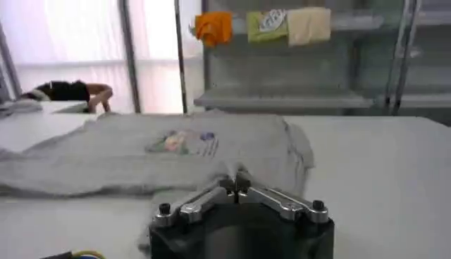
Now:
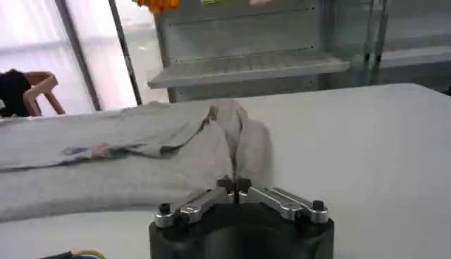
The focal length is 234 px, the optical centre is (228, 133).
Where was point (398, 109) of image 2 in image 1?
[407, 133]
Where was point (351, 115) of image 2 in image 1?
[369, 133]
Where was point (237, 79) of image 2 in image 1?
[270, 105]
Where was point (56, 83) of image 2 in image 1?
[111, 94]
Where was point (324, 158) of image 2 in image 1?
[347, 155]
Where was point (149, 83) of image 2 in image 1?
[195, 101]
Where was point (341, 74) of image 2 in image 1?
[364, 110]
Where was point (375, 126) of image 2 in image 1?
[386, 141]
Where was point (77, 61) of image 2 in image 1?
[130, 78]
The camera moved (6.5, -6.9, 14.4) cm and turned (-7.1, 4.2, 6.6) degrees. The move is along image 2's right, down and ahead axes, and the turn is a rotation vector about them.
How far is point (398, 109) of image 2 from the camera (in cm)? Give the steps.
Match in image 1: (407, 133)
Lens distortion: small
With the camera's turn undone = (407, 133) rotated by (7.1, -4.2, -6.6) degrees = (381, 86)
Parallax in y = 86 - 109 = -23 px
Pixels from centre = 86 - 133 = -47 px
Depth = (focal length * move down - pixels from centre * move ahead) / parallax = (234 * (-6.9) - (-47) * 14.4) / (-23) = (-1614.6 - (-676.8)) / (-23) = -937.8 / (-23) = 40.8 cm
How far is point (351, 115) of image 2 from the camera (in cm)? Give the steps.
Match in image 1: (369, 133)
Lens distortion: small
With the camera's turn undone = (369, 133) rotated by (7.1, -4.2, -6.6) degrees = (346, 90)
Parallax in y = 90 - 115 = -25 px
Pixels from centre = 90 - 133 = -43 px
Depth = (focal length * move down - pixels from centre * move ahead) / parallax = (234 * (-6.9) - (-43) * 14.4) / (-25) = (-1614.6 - (-619.2)) / (-25) = -995.4 / (-25) = 39.8 cm
